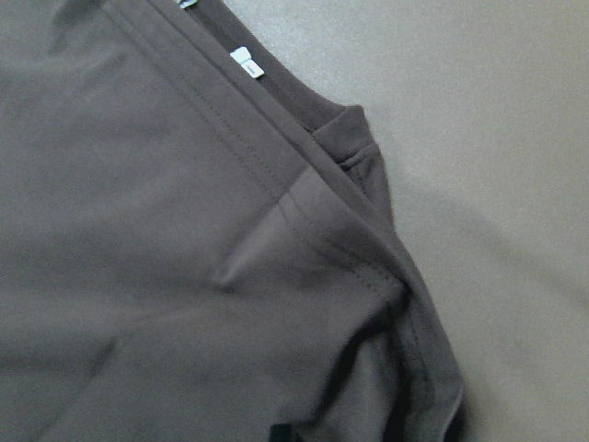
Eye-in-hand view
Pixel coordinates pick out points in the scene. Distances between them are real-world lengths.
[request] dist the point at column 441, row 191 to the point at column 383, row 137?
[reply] Estimated: 32mm.
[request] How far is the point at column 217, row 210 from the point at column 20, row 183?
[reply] About 107mm.
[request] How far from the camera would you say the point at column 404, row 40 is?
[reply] Roughly 185mm from the viewpoint.
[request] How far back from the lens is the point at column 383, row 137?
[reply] Somewhere near 177mm.
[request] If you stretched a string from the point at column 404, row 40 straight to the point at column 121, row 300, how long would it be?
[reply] Looks like 166mm.
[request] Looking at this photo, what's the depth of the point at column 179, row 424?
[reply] About 164mm from the camera.
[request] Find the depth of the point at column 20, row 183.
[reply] Maybe 210mm.
